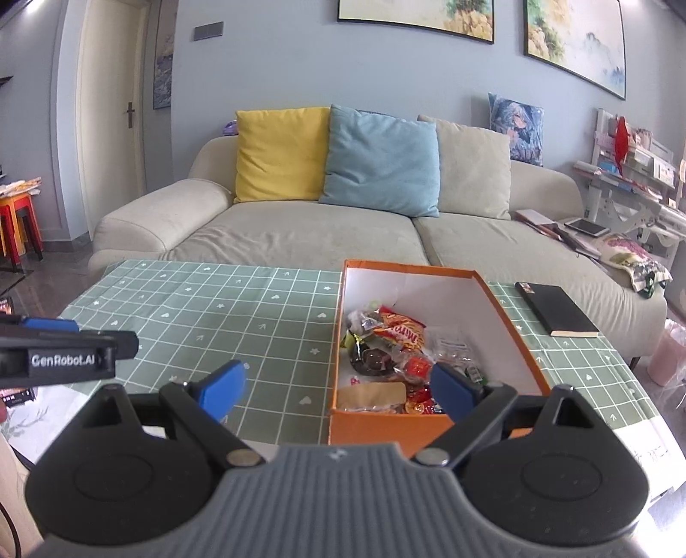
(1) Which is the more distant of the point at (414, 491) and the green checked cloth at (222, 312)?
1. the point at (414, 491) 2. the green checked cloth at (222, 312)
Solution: 2
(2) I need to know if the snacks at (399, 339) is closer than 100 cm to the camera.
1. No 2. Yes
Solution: 2
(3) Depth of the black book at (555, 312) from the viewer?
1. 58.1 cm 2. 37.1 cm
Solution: 1
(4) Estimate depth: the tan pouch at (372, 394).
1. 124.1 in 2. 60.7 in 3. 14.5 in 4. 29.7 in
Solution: 3
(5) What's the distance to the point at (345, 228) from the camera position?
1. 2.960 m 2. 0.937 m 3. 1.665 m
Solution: 2
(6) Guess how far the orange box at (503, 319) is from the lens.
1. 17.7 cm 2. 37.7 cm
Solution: 2
